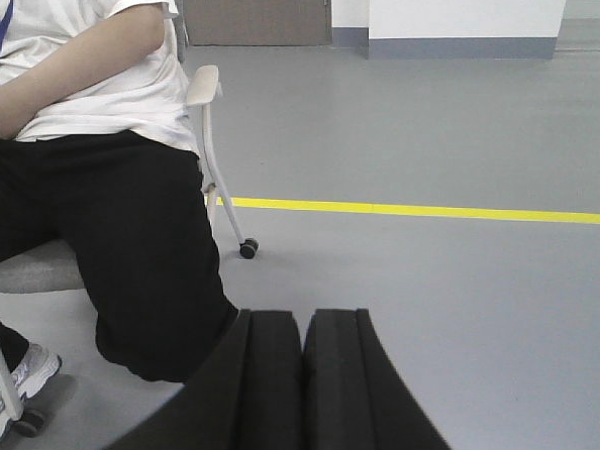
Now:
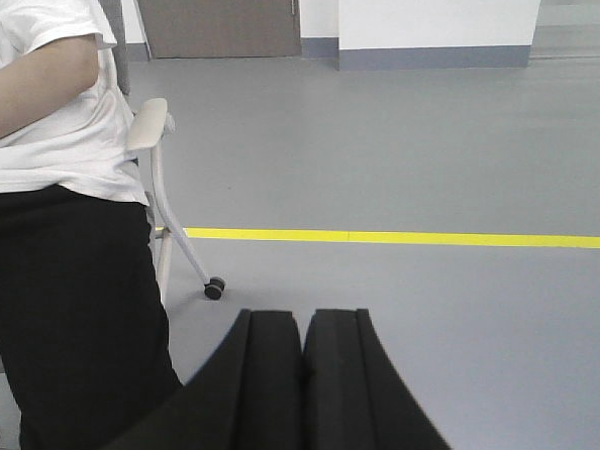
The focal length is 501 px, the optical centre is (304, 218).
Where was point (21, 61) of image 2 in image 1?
[103, 23]
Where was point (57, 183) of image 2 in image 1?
[129, 128]
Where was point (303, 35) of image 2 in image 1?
[334, 25]
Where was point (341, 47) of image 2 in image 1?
[371, 37]
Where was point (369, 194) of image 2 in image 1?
[393, 171]
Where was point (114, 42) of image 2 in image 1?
[176, 13]
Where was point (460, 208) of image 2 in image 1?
[479, 186]
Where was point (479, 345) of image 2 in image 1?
[491, 304]
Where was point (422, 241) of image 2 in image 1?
[442, 214]
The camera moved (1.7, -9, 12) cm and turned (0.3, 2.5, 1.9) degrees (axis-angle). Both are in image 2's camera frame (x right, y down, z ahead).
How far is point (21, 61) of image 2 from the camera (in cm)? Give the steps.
Match in image 1: (103, 23)
Lens distortion: small
With the camera's turn undone = (103, 23) rotated by (-0.3, -2.5, -1.9) degrees = (71, 30)
Shift in x = 71 − 21 = 50 px
Pixels from centre = 71 − 304 = -233 px
Depth = (focal length × move right − pixels from centre × move ahead) / shift = (501 × 1.7 − (-233) × 12) / 50 = (851.7 − (-2796)) / 50 = 3647.7 / 50 = 73.0 cm
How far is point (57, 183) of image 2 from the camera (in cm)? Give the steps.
Match in image 1: (129, 128)
Lens distortion: small
With the camera's turn undone = (129, 128) rotated by (-0.3, -2.5, -1.9) degrees = (101, 136)
Shift in y = 136 − 183 = -47 px
Pixels from centre = 136 − 218 = -82 px
Depth = (focal length × move down − pixels from centre × move ahead) / shift = (501 × (-9) − (-82) × 12) / (-47) = (-4509 − (-984)) / (-47) = -3525 / (-47) = 75.0 cm
